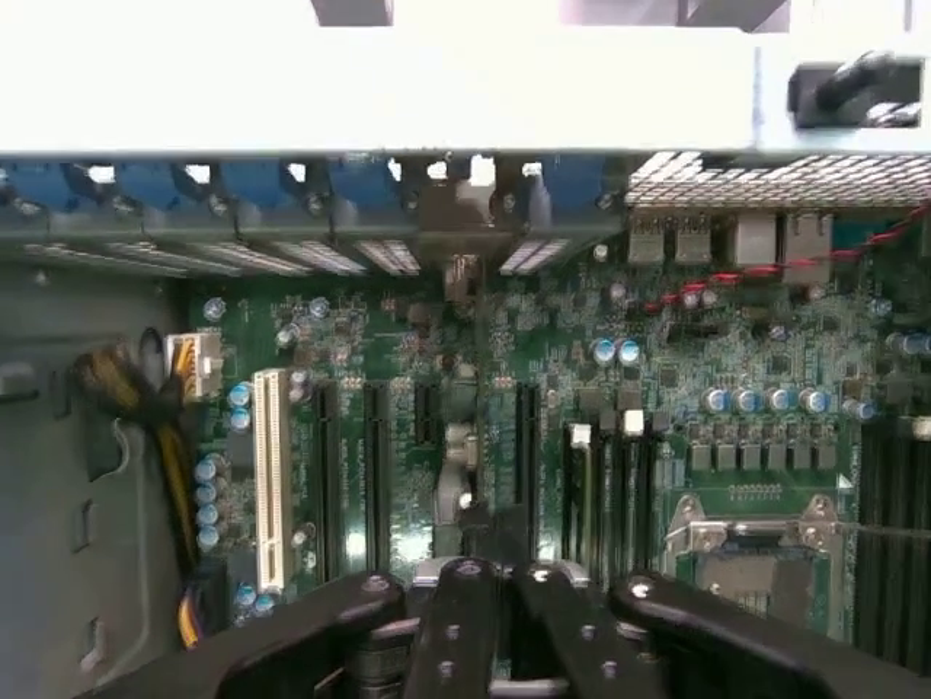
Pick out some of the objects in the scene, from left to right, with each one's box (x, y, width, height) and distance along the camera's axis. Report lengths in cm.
green motherboard: [191, 229, 740, 409]; 22.9 cm
blue capacitor: [198, 526, 22, 26]; 23.3 cm
blue capacitor: [227, 382, 25, 26]; 22.8 cm
blue capacitor: [230, 408, 22, 25]; 22.8 cm
blue capacitor: [234, 584, 23, 23]; 23.3 cm
white expansion slot: [253, 370, 42, 221]; 22.5 cm
black RAM slot: [313, 382, 30, 199]; 23.4 cm
black RAM slot: [364, 382, 27, 189]; 23.3 cm
black RAM slot: [415, 383, 27, 63]; 23.0 cm
black RAM slot: [515, 383, 26, 176]; 22.8 cm
blue capacitor: [592, 339, 25, 27]; 23.0 cm
black RAM slot: [608, 434, 28, 144]; 23.2 cm
blue capacitor: [617, 339, 23, 27]; 22.9 cm
black RAM slot: [631, 422, 27, 147]; 23.7 cm
red wire: [644, 202, 287, 111]; 20.8 cm
blue capacitor: [701, 389, 28, 25]; 22.9 cm
blue capacitor: [799, 389, 32, 25]; 22.8 cm
black RAM slot: [854, 422, 33, 233]; 23.7 cm
black RAM slot: [882, 437, 32, 227]; 23.8 cm

